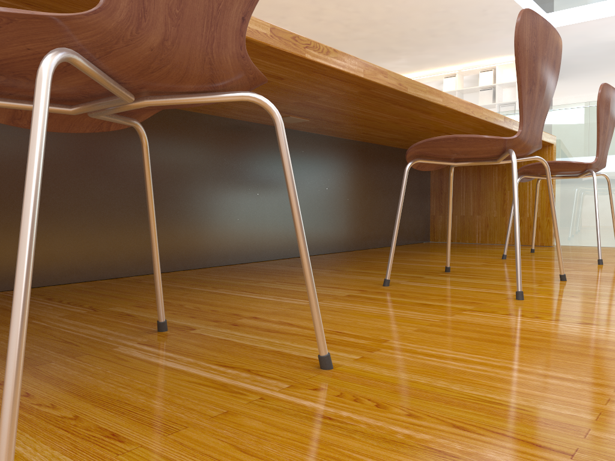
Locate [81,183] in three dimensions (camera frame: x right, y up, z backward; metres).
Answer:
(-0.66, 0.14, -1.56)

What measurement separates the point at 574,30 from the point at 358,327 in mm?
8241

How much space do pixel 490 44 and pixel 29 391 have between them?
884 centimetres

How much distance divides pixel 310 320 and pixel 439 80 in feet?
34.2

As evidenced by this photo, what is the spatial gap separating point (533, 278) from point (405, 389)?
113cm

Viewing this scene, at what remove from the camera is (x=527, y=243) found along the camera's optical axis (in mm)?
3006

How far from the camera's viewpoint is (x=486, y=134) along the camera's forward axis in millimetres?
2480

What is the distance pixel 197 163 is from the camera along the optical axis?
6.24 ft

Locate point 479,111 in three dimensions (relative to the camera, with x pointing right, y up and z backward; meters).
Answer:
(0.66, 0.46, -2.05)

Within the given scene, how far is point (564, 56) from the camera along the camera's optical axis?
893cm

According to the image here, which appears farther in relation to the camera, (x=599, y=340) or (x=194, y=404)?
(x=599, y=340)

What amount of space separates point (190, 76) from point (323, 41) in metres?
8.30

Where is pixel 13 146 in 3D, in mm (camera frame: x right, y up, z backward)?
(-780, 224, -1414)

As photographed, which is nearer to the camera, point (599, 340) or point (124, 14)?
point (124, 14)

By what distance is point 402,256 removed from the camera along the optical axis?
7.78 feet

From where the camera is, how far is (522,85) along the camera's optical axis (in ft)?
4.26

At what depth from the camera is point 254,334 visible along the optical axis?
916 mm

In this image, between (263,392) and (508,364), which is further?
(508,364)

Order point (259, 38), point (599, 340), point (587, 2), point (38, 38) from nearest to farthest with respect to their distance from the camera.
1. point (38, 38)
2. point (599, 340)
3. point (259, 38)
4. point (587, 2)

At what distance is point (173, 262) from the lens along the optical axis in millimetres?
1828

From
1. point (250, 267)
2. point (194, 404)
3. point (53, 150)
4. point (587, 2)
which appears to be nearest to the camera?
point (194, 404)

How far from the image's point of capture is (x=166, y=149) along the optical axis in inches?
70.6

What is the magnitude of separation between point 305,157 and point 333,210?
1.03 ft
